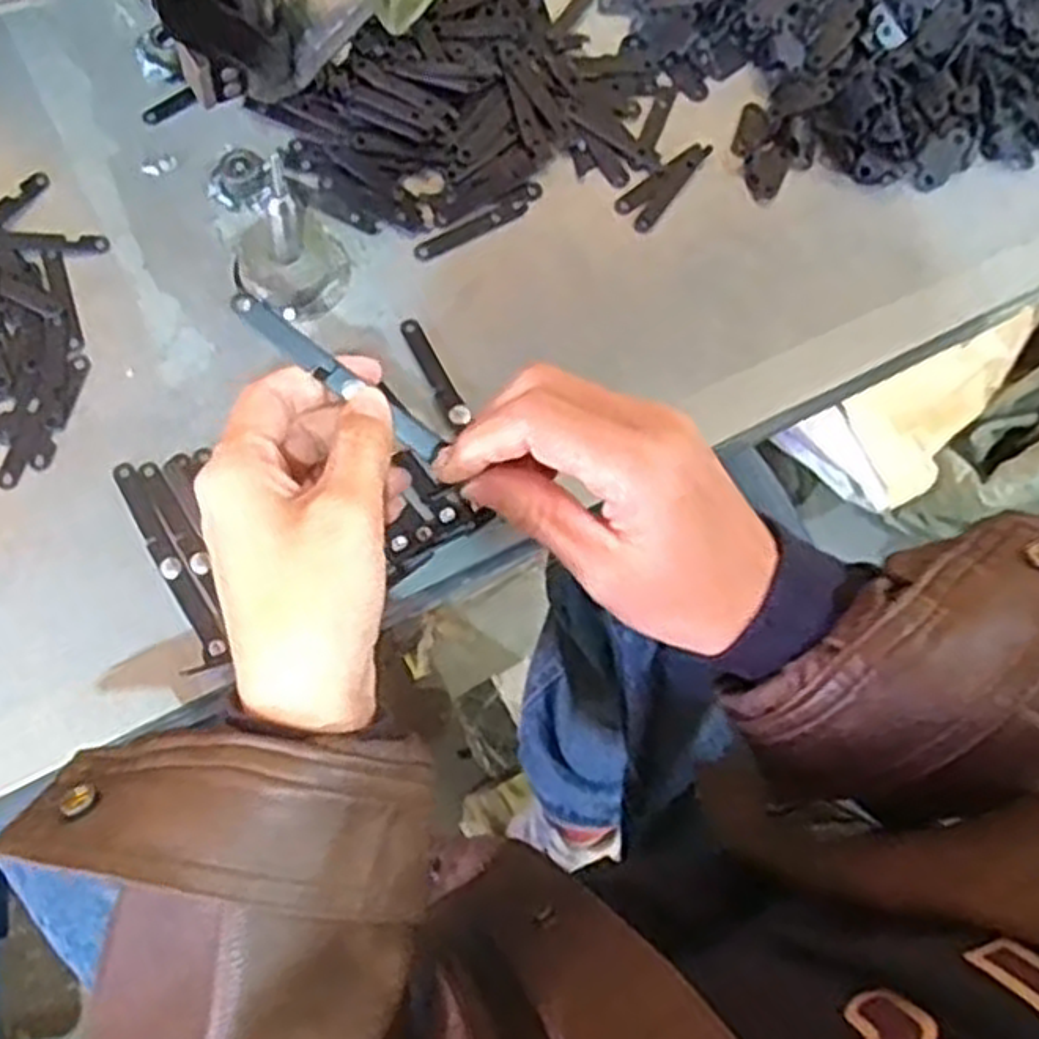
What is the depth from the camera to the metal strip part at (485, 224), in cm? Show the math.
Edges: (418, 260), (542, 187)
True size across the view: about 6.2 cm
Apparent size = sqrt((542 - 418)^2 + (260 - 187)^2) = 144 px
Focal length: about 1040 px
Depth = focal length * true size / apparent size = 1040 * 6.2 / 144 = 44.8 cm
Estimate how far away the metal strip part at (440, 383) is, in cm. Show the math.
Edges: (402, 321), (464, 428)
True size across the view: about 5.1 cm
Apparent size = sqrt((464 - 402)^2 + (428 - 321)^2) = 124 px
Depth = focal length * true size / apparent size = 1040 * 5.1 / 124 = 42.8 cm
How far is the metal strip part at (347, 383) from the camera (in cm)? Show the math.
Edges: (235, 297), (440, 451)
True size across the view: about 8.3 cm
Apparent size = sqrt((440 - 235)^2 + (451 - 297)^2) = 256 px
Depth = focal length * true size / apparent size = 1040 * 8.3 / 256 = 33.7 cm
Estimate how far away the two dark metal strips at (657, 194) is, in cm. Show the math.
Edges: (712, 147), (634, 229)
True size across the view: about 5.0 cm
Apparent size = sqrt((712 - 634)^2 + (229 - 147)^2) = 113 px
Depth = focal length * true size / apparent size = 1040 * 5.0 / 113 = 46.0 cm
